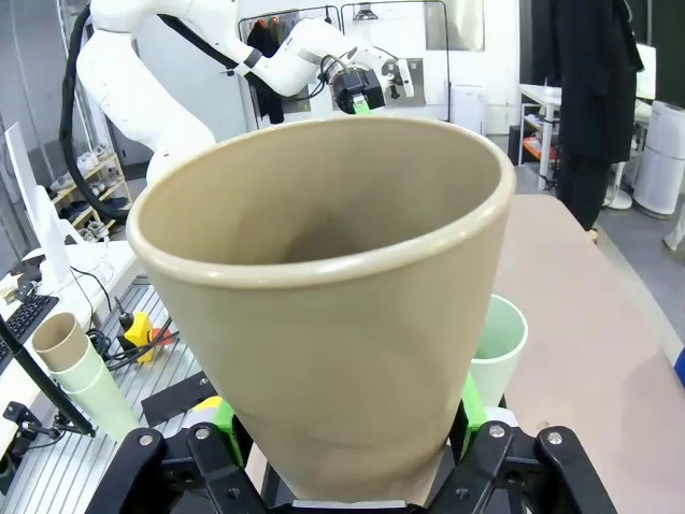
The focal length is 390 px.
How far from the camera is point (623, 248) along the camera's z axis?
2.029 metres

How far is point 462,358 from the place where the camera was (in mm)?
81

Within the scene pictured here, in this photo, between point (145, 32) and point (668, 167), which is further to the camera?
point (145, 32)

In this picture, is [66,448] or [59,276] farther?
[59,276]

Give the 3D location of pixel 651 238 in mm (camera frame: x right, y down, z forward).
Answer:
(2119, -146, 2091)

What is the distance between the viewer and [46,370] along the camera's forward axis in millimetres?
629

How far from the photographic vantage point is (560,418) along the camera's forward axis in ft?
1.248

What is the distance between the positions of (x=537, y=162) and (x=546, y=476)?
137.25 inches

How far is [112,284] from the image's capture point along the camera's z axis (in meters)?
0.870

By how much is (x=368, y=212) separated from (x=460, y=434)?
0.247 ft

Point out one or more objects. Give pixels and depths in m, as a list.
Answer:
- tan cup [333,290]: 0.056 m

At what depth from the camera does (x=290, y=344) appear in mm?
62

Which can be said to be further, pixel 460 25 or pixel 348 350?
pixel 460 25

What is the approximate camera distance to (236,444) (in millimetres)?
104

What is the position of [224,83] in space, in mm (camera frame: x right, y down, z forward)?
(-1200, -1762, 3575)

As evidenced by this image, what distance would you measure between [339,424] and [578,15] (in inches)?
85.63

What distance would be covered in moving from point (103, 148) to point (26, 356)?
9.840 feet

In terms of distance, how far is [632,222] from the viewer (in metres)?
2.273
